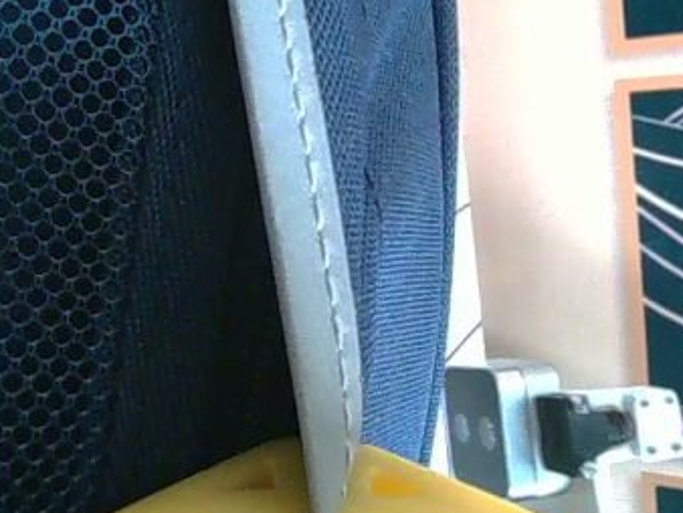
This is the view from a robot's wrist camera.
Find the distance between the spot at pixel (x=613, y=71) and the camera. -> The spot at pixel (x=613, y=71) sits about 63.8 cm away.
Ranking the spot at pixel (x=639, y=281) and the spot at pixel (x=310, y=388) by distance from the camera, which comes out farther? -> The spot at pixel (x=639, y=281) is the more distant one.
Between the spot at pixel (x=211, y=475) and the spot at pixel (x=639, y=281), what's the distance? -> It comes to 65.7 cm.
Compare the spot at pixel (x=647, y=477) with the spot at pixel (x=211, y=475): which one is closer to the camera? -> Should be the spot at pixel (x=211, y=475).
